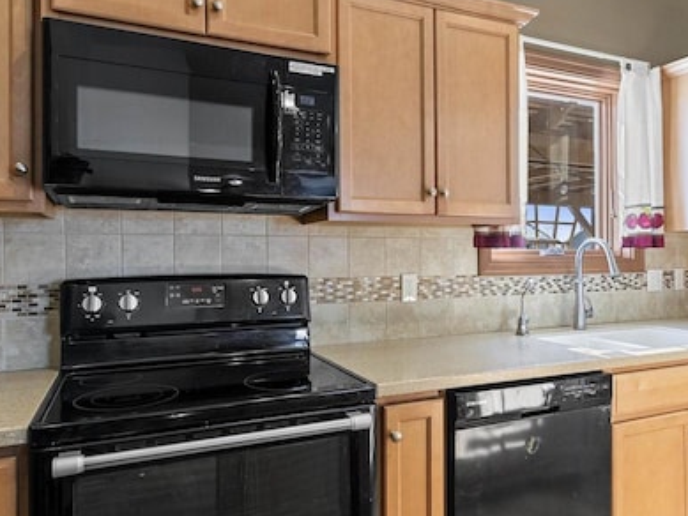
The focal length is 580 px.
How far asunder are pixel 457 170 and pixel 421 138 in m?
0.18

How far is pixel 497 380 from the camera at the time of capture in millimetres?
1679

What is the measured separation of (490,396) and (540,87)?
5.48ft

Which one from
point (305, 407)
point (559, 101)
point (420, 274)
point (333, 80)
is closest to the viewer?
point (305, 407)

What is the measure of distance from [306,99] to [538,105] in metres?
1.47

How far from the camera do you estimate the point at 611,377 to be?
1828mm

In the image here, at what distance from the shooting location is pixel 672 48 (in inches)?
116

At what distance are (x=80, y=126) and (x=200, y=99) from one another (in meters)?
0.31

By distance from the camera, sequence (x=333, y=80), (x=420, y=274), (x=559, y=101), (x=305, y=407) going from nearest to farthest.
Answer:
(x=305, y=407) < (x=333, y=80) < (x=420, y=274) < (x=559, y=101)

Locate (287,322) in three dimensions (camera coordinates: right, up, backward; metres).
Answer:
(-0.19, -0.22, -2.00)

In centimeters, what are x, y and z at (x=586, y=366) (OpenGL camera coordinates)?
(78, -35, -180)

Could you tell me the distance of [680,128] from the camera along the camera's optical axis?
273 centimetres

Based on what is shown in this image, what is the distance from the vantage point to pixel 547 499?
1.74 meters

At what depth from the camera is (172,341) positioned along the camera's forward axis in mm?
1852

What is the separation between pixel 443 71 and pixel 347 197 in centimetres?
59

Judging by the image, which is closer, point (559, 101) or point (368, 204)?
point (368, 204)

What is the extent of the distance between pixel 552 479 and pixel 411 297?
0.86 m

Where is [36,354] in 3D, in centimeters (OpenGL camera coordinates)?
(-94, -30, -183)

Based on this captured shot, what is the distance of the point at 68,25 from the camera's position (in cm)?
151

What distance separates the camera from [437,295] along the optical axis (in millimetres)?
2372

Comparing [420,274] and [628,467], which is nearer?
[628,467]

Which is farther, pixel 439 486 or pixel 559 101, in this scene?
pixel 559 101

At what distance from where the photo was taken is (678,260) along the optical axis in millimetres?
2979
